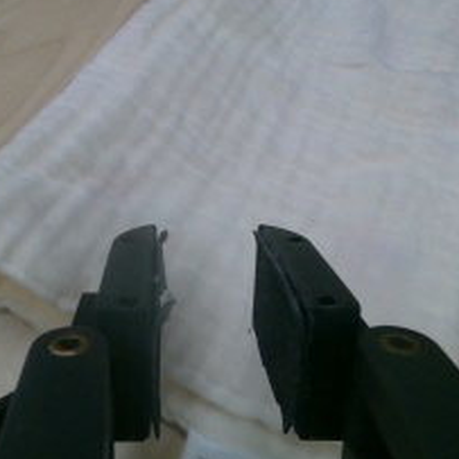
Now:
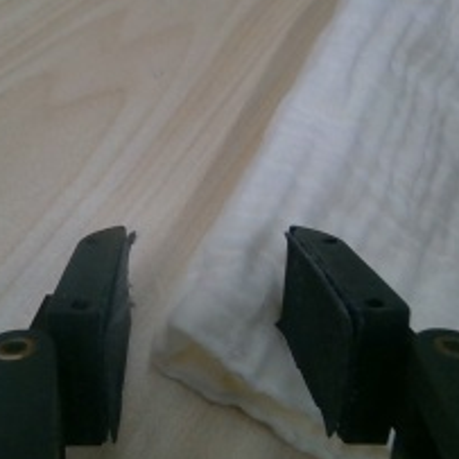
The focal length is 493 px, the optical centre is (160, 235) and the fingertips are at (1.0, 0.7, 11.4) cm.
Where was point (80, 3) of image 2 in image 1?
out of view
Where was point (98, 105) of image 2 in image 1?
[42, 50]
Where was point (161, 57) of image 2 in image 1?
[95, 13]
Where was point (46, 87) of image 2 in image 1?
[0, 40]
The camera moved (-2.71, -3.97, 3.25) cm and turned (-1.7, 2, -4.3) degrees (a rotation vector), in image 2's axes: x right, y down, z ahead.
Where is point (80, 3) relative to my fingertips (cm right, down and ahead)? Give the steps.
Match in image 1: out of view, so can't triangulate
Depth ≈ 17.0 cm
Right of the camera = (x − centre x) × depth / focal length = (80 − 160) × 17.0 / 493 = -2.8 cm
Down from the camera = (y − centre y) × depth / focal length = (3 − 235) × 17.0 / 493 = -8.0 cm
From the fingertips = (right, down, depth) − fingertips = (-2.8, -8.0, 17.0) − (1.0, 0.7, 11.4) = (-3.8, -8.7, 5.6) cm
Would closing now pinch that exact spot? no
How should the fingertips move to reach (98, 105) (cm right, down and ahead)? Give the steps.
Match in image 1: (42, 50)
Lens distortion: small
With the camera's turn undone = (42, 50) rotated by (1.7, -2, 4.3) degrees = (37, 22)
Disparity in y = 22 − 105 = -83 px
Pixels from centre = 22 − 235 = -213 px
Depth = (focal length × move down − pixels from centre × move ahead) / disparity = (493 × (-3.97) − (-213) × 3.25) / (-83) = (-1957.21 − (-692.25)) / (-83) = -1264.96 / (-83) = 15.2 cm
Right of the camera = (x − centre x) × depth / focal length = (98 − 160) × 15.2 / 493 = -1.9 cm
Down from the camera = (y − centre y) × depth / focal length = (105 − 235) × 15.2 / 493 = -4.0 cm
From the fingertips = (right, down, depth) − fingertips = (-1.9, -4.0, 15.2) − (1.0, 0.7, 11.4) = (-2.9, -4.7, 3.8) cm
Would closing now pinch that exact spot? no
